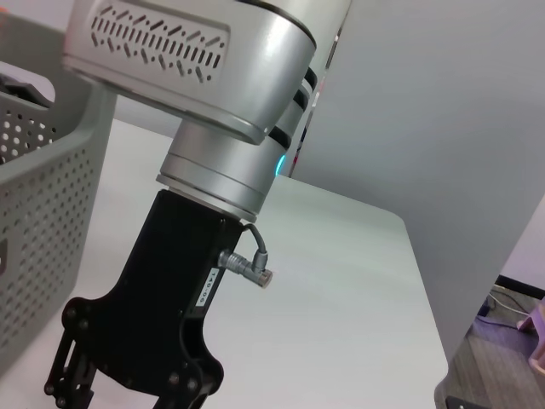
### What's the length of the vector from point column 315, row 363 to point column 521, row 86? (in cm)
About 57.0 centimeters

### Length of the straight line joining point column 513, row 265 and point column 508, row 283? (in cm)
About 9.7 centimeters

### Is point column 521, row 86 more distant from the camera than 40 centimeters?
Yes

### What depth would a depth sensor at the camera report for point column 513, row 265? (in cm)
About 244.7 centimeters

